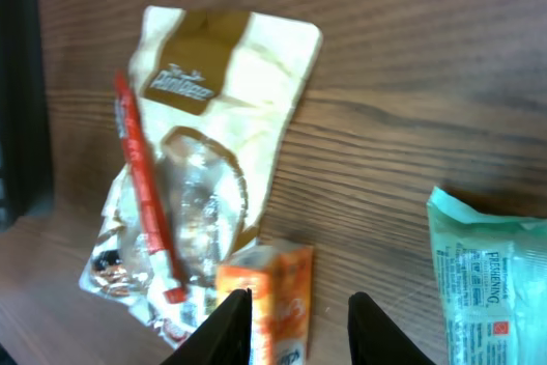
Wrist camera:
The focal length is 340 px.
Should the hand be moved left or right to match up with the orange packet?
left

What is the forward (approach-axis) distance from the jaw tips to the orange packet? Use metres. Roughly is fine. Number only.
0.05

